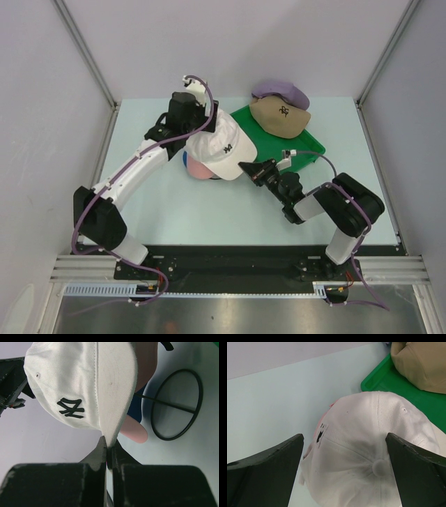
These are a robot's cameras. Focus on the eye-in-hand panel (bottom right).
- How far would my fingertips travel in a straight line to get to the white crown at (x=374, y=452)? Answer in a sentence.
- The white crown at (x=374, y=452) sits 0.034 metres from the gripper's fingertips.
